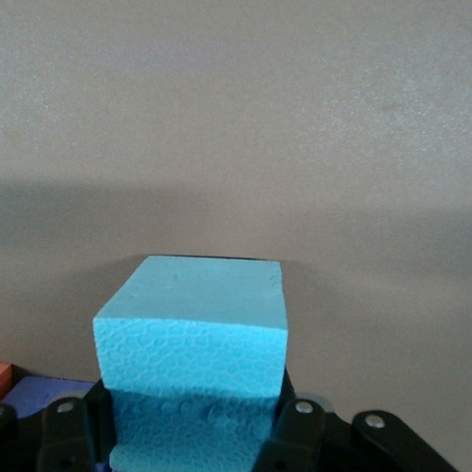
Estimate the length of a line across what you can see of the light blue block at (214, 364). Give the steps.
Physical size ≈ 5.8 cm
Opposite edges: (99, 364), (284, 364)
Size in the image = 284 − 99 = 185 px
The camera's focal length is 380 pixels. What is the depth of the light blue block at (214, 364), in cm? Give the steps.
Distance from the camera = focal length × physical size ÷ size in the image = 380 × 5.8 ÷ 185 = 11.9 cm
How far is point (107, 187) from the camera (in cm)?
17.5
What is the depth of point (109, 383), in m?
0.126
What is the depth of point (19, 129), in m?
0.170
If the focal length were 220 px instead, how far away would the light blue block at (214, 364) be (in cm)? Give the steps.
Distance from the camera = focal length × physical size ÷ size in the image = 220 × 5.8 ÷ 185 = 6.9 cm
